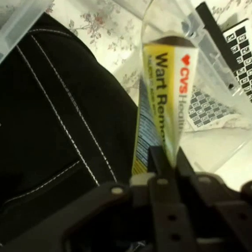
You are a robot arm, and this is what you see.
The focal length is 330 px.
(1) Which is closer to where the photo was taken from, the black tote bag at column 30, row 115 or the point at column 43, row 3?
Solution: point at column 43, row 3
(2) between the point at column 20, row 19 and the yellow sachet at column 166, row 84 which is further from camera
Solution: point at column 20, row 19
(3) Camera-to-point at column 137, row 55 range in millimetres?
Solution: 636
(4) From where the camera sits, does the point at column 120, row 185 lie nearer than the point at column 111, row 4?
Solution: Yes.
